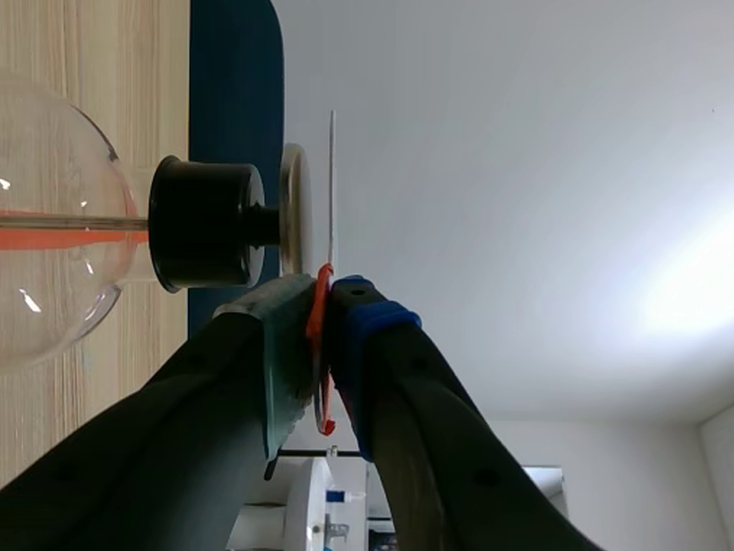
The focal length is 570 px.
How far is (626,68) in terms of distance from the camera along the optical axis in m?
1.047

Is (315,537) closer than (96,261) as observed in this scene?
No

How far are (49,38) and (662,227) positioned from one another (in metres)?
1.425

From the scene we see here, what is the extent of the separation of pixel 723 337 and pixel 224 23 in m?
1.885

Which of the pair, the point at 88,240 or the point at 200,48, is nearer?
the point at 88,240

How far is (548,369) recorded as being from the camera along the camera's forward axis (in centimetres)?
207.8

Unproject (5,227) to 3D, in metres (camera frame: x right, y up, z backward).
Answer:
(-0.089, 0.012, -0.139)

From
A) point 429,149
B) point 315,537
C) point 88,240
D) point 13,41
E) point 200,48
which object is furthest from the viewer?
point 315,537

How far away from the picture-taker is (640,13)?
96.0 centimetres

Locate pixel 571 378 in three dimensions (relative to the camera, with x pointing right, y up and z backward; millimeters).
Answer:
(779, -392, -2130)

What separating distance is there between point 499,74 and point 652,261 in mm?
756

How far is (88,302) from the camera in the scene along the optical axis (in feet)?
0.527

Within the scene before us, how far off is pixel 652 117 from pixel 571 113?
0.166m

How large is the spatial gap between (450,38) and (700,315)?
1259mm

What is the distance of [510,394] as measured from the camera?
2.289 m

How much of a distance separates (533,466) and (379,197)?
1.647 meters

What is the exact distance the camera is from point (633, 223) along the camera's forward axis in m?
1.386

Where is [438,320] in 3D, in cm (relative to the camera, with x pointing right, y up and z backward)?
(23.0, -14.4, -181.5)

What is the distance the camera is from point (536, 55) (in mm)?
1036

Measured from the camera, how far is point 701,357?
76.86 inches

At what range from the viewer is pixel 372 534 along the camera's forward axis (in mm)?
2410

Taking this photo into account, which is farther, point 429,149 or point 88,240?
point 429,149

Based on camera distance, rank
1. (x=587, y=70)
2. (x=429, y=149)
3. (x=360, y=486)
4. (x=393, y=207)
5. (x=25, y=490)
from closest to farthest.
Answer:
(x=25, y=490) → (x=587, y=70) → (x=429, y=149) → (x=393, y=207) → (x=360, y=486)
